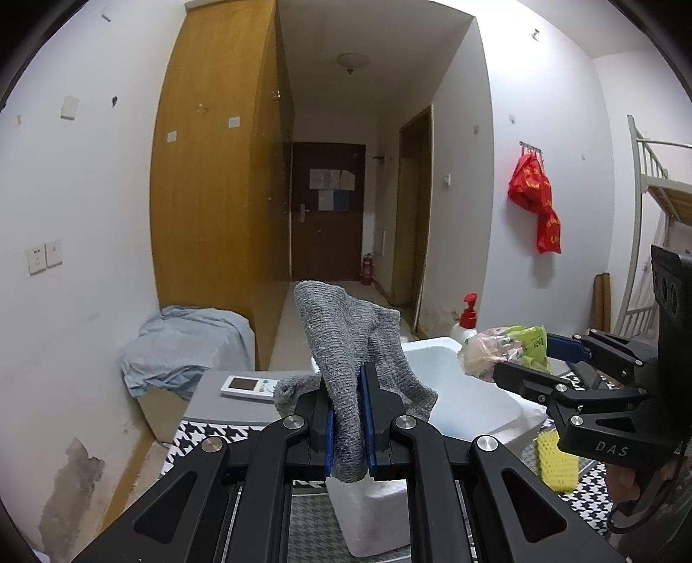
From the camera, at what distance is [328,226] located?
12.053 feet

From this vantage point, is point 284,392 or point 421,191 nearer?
point 284,392

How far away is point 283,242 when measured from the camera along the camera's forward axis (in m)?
2.887

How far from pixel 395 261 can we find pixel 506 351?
9.091 feet

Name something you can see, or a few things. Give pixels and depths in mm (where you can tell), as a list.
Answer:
- bag [504,351]: 150 mm
- grey knitted cloth [346,338]: 107 mm
- white foam box [472,403]: 249 mm
- yellow mesh sponge [556,461]
- white remote [249,386]: 428 mm

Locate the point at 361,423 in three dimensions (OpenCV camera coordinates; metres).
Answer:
(0.005, 0.045, 0.091)

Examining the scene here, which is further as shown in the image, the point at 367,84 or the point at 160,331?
the point at 367,84

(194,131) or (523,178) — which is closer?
(194,131)

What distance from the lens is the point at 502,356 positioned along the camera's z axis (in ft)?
0.483

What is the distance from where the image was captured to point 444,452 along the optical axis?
2.52 inches

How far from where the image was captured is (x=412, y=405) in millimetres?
128

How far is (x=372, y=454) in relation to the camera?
0.071 metres

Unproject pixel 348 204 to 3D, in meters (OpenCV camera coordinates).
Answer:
(0.007, -1.374, 3.604)

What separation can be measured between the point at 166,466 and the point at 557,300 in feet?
7.093

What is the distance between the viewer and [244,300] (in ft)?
4.327

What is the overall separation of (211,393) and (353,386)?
0.430 meters

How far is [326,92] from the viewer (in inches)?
97.99

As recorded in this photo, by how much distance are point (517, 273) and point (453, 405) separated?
4.691 feet
